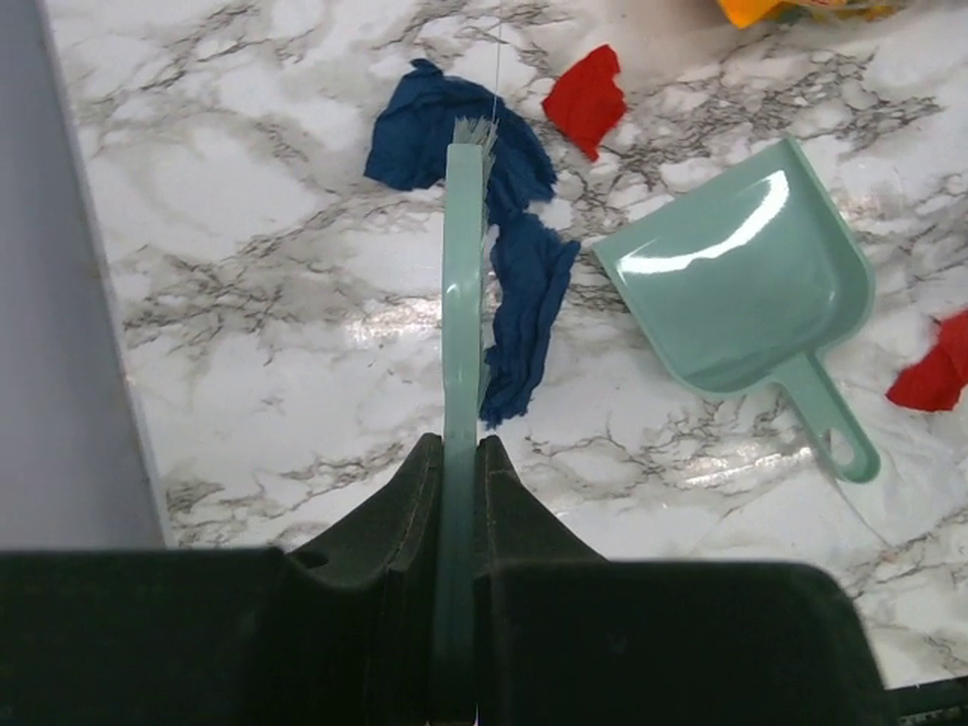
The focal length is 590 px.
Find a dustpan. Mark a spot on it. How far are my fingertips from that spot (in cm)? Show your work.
Where the fingertips would meet: at (462, 445), depth ≈ 14.9 cm
Dustpan: at (744, 279), depth ≈ 38.3 cm
Forward = object depth − fingertip depth = 38.3 − 14.9 = 23.4 cm
Right of the fingertips ≈ 17.3 cm
Down from the fingertips ≈ -7.8 cm
Straight-line distance = √(forward² + right² + down²) = √(23.4² + 17.3² + (-7.8)²) = 30.1 cm
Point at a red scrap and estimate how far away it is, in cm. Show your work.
Pixel: (586, 106)
Edge pixels: (566, 71), (618, 119)
Size in pixels = √((618 − 566)² + (119 − 71)²) = 71 px
True size ≈ 4.5 cm
Distance from the camera = focal length × true size ÷ size in pixels = 590 × 4.5 ÷ 71 = 37.4 cm
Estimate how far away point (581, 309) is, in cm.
38.6
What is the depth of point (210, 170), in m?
0.381
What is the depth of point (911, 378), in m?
0.385
